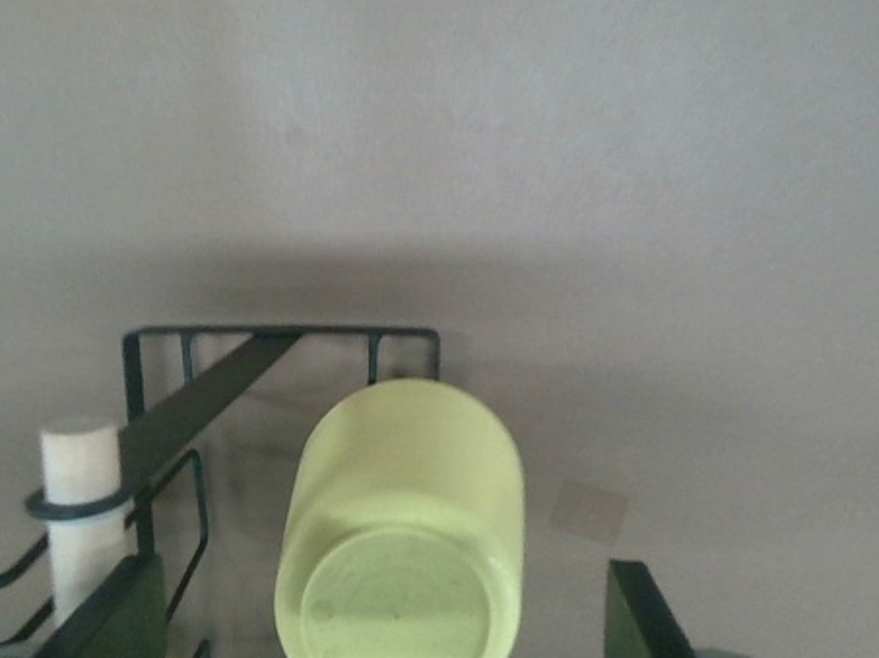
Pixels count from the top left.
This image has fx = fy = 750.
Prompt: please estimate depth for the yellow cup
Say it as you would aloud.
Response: six inches

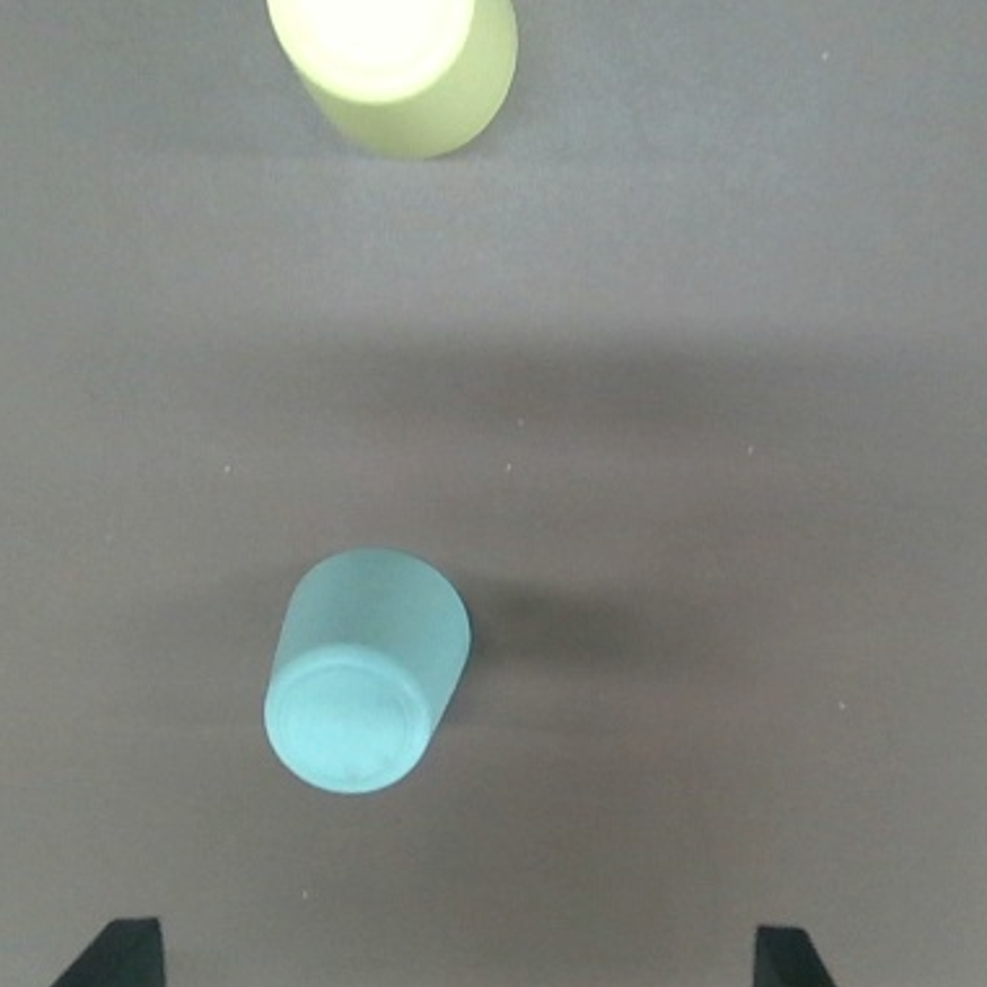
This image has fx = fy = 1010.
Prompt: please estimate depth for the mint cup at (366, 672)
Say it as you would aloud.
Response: thirteen inches

